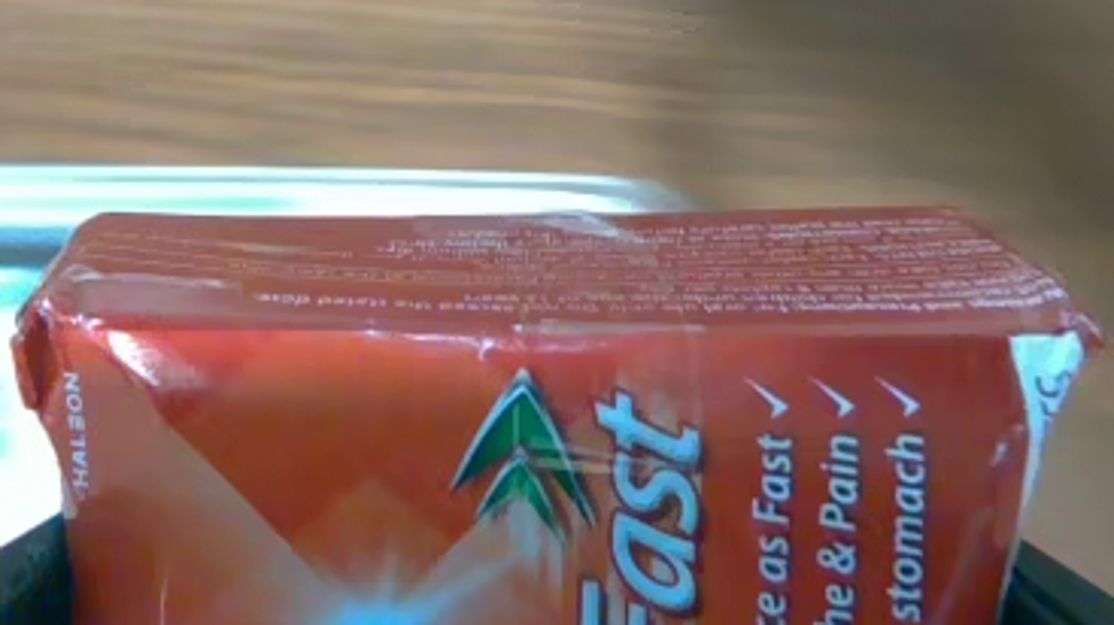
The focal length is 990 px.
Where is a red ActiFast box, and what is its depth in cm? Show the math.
Location: (544, 486)
Opposite edges: (66, 497), (1028, 489)
Size in the image = sqrt((1028 - 66)^2 + (497 - 489)^2) = 962 px
Physical size ≈ 6.9 cm
Distance from the camera = focal length * physical size / size in the image = 990 * 6.9 / 962 = 7.1 cm
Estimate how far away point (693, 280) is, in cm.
7.6
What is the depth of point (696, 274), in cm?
7.7
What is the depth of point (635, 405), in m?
0.068
